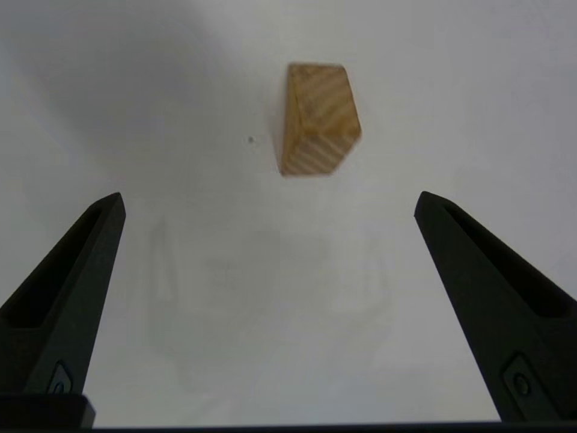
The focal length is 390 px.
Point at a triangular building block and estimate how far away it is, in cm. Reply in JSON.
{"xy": [319, 119], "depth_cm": 15.8}
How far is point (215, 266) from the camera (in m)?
0.195
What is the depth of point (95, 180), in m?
0.166
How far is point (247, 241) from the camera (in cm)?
19.3
